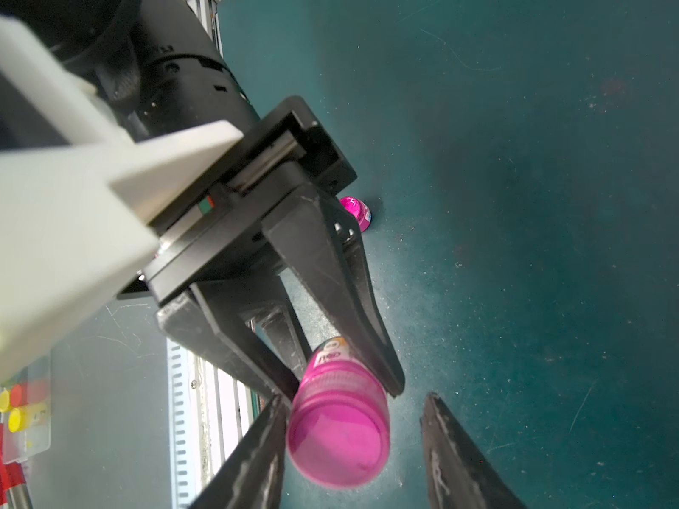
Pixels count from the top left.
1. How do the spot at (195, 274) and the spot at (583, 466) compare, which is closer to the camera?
the spot at (195, 274)
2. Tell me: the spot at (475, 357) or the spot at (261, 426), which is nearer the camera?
the spot at (261, 426)
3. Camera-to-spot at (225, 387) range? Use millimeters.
366 millimetres
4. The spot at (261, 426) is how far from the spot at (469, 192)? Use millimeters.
275 millimetres
